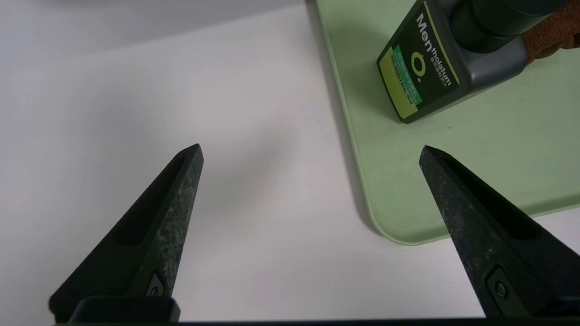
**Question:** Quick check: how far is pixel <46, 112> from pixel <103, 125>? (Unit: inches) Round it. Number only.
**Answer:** 2

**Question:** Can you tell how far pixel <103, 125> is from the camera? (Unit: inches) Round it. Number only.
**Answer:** 10

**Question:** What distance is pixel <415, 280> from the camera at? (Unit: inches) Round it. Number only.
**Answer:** 10

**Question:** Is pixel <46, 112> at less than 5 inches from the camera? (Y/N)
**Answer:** N.

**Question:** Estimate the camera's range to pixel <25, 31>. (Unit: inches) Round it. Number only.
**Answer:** 10

